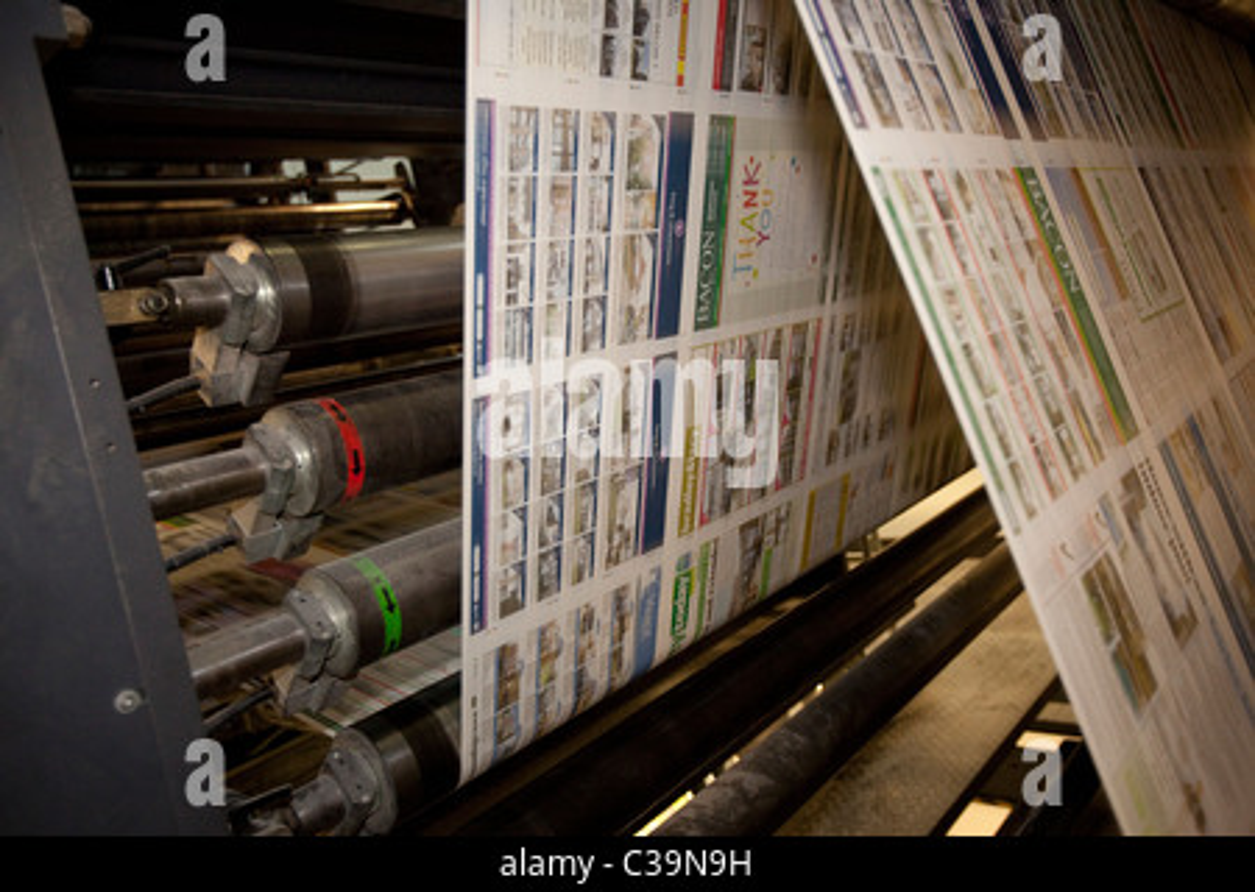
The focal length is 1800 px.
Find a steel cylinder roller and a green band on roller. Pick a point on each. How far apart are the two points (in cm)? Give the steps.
Steel cylinder roller: at (319, 461), depth ≈ 197.1 cm
Green band on roller: at (383, 603), depth ≈ 197.2 cm
Difference across the image ≈ 17.1 cm
Depth difference = 197.2 - 197.1 = 0.1 cm
Distance = sqrt(difference across the image^2 + depth difference^2) = sqrt(17.1^2 + 0.1^2) = 17.1 cm
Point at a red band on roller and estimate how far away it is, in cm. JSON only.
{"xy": [347, 447], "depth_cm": 200.4}
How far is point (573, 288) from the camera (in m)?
1.867
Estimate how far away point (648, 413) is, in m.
2.020
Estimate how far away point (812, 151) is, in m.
2.233
